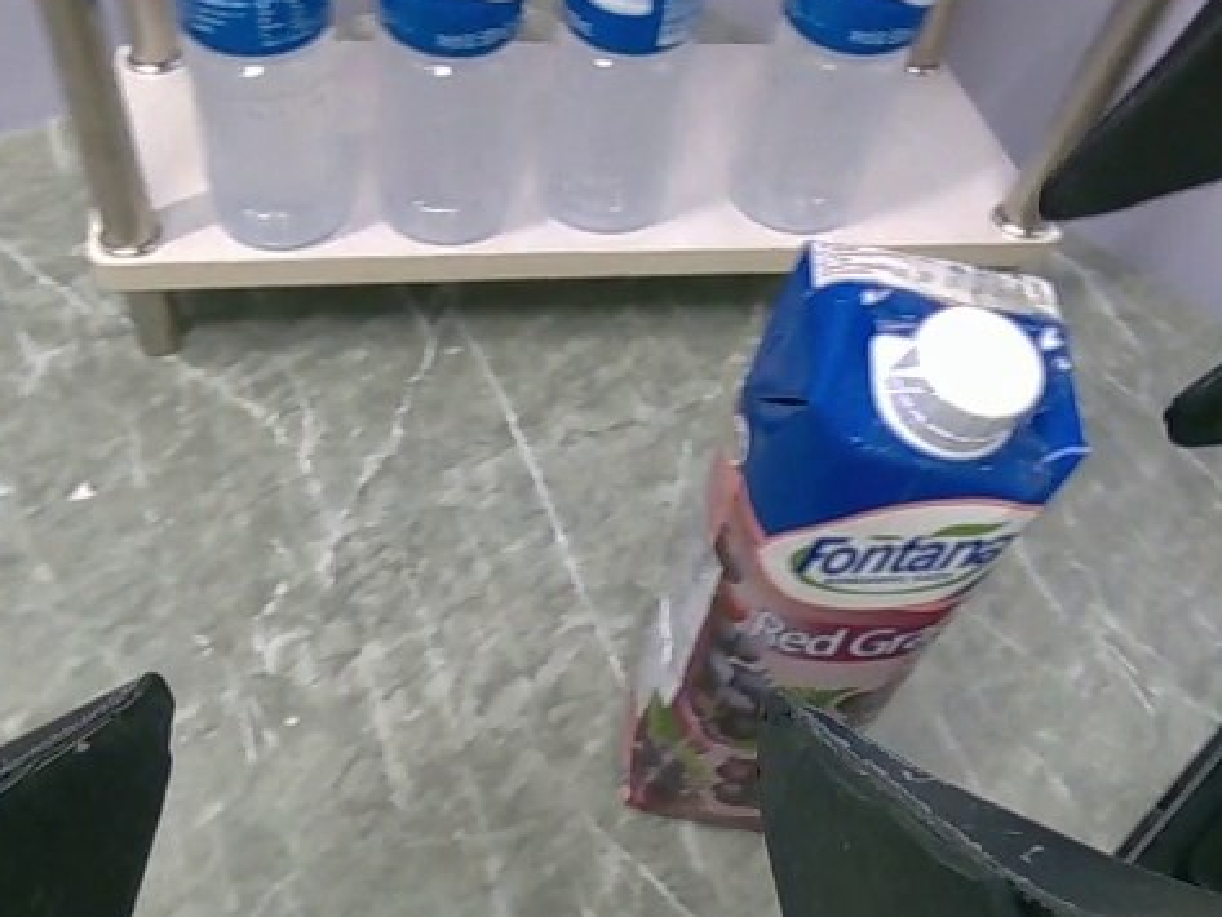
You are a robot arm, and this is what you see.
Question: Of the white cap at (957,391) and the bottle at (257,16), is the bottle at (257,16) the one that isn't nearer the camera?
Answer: Yes

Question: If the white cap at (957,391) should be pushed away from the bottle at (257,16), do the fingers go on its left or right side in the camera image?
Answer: Left

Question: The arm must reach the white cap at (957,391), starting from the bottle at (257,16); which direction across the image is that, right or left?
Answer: Right

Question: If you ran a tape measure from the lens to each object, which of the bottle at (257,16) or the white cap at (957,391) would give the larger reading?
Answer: The bottle

